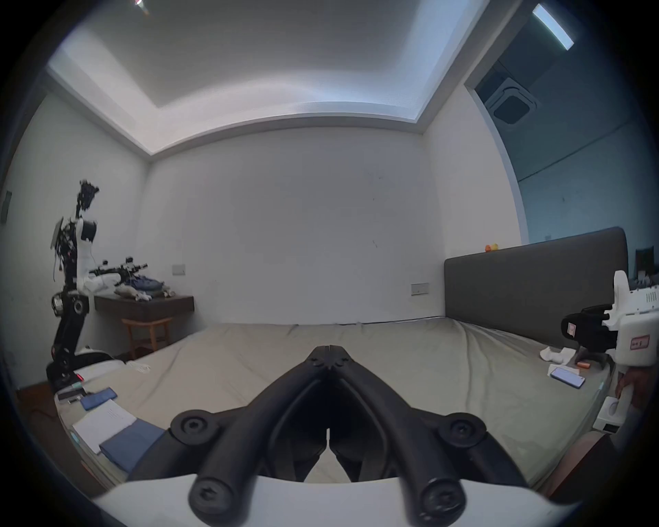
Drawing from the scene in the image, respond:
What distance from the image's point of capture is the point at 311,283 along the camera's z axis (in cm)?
153.2

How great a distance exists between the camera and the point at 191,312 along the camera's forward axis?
1.438m

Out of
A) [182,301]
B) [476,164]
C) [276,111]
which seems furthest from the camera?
[276,111]

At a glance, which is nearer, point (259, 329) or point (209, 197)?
point (259, 329)

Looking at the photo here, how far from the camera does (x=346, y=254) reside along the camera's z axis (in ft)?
5.109

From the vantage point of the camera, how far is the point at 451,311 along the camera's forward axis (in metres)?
1.417

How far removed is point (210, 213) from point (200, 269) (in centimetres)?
52.0

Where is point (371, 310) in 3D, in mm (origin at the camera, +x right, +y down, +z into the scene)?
(343, 376, 1535)

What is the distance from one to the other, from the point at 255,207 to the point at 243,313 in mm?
899

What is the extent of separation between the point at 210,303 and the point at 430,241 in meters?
2.031

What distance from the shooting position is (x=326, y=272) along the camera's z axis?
154.1 centimetres

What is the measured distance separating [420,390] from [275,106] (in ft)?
7.943

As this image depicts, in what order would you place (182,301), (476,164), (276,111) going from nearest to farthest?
(476,164) < (182,301) < (276,111)

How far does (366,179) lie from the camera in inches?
63.36

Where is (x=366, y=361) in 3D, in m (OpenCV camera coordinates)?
(0.169, 0.444, 0.810)

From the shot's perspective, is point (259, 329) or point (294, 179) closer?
point (259, 329)

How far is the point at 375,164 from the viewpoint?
1625 mm

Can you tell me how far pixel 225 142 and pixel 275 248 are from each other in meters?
1.317

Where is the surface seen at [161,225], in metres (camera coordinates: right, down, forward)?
(-1.750, -0.402, 1.511)

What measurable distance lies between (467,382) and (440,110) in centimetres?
206.7

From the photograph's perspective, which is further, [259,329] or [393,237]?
[393,237]

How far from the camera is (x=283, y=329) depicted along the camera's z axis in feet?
4.441

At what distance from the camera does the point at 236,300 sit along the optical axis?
1.501 m
